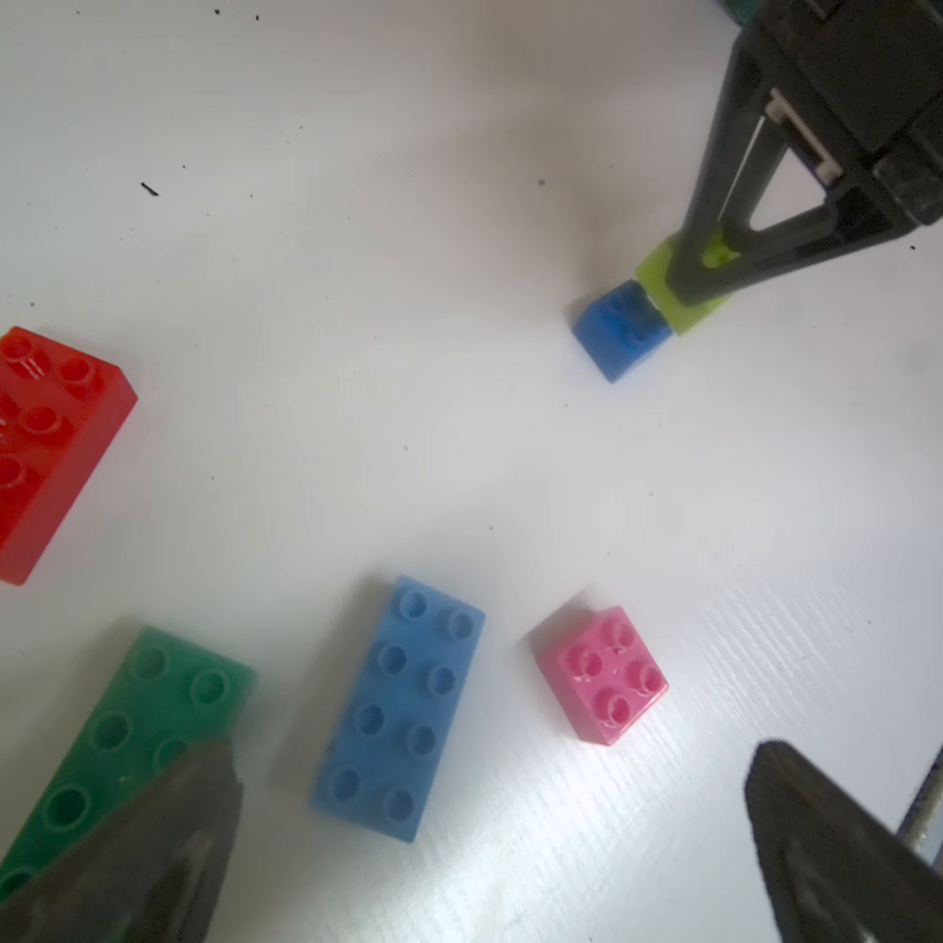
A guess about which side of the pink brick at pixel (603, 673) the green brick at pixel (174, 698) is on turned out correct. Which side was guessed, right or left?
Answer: left
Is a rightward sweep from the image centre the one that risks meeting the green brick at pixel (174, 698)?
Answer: no
